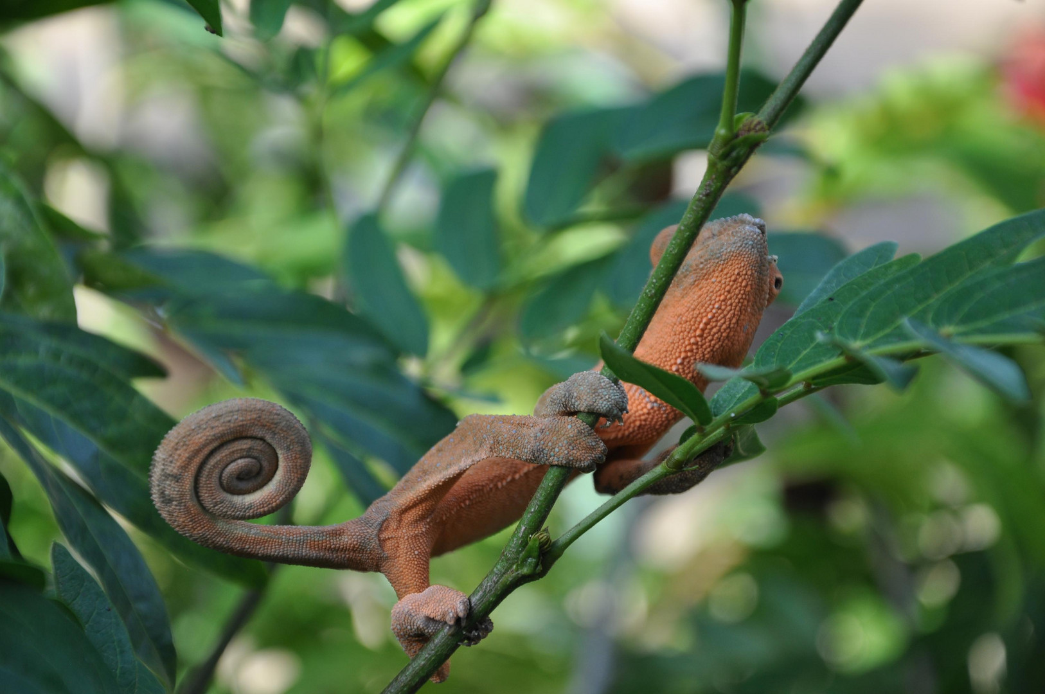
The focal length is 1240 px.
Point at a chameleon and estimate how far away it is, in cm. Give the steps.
Location: (473, 455)
Edge pixels: (202, 543), (782, 282)
Size in the image = √((782 − 202)² + (543 − 282)²) = 636 px
True size ≈ 12.5 cm
Depth = focal length × true size / size in the image = 1240 × 12.5 / 636 = 24.4 cm
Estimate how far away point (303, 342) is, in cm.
32.8
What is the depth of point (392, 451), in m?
0.305
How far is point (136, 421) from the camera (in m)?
0.256
